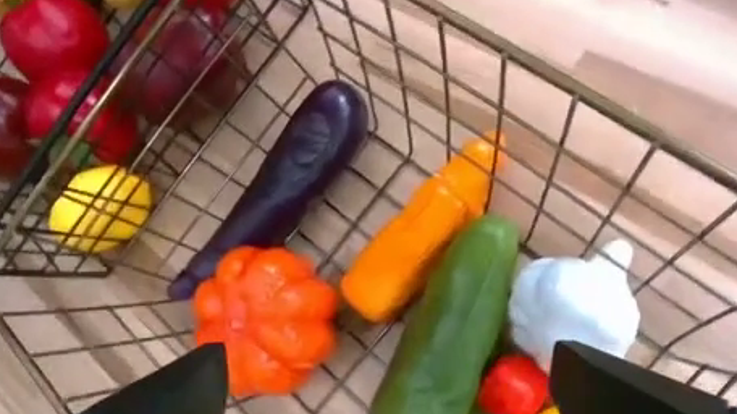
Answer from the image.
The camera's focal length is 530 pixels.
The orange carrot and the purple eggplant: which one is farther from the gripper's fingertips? the purple eggplant
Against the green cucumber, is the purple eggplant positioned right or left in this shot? left
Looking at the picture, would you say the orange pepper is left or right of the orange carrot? left
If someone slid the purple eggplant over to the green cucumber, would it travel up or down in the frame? down
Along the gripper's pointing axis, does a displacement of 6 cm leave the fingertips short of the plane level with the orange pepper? yes
